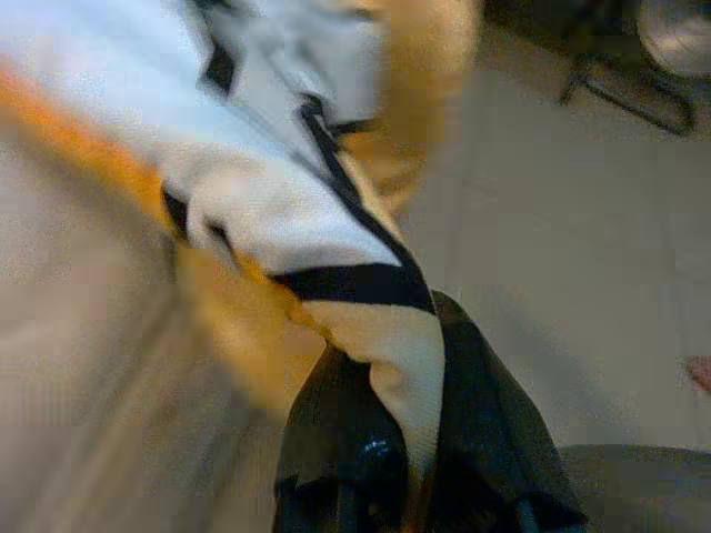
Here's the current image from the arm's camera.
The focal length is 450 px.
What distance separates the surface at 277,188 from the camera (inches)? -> ~2.7 in
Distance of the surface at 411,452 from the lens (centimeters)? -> ~6.0 cm
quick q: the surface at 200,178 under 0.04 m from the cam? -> no
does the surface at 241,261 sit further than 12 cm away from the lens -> no
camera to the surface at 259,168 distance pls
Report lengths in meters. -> ~0.072 m
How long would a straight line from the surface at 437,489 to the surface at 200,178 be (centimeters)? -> ~6.1 cm
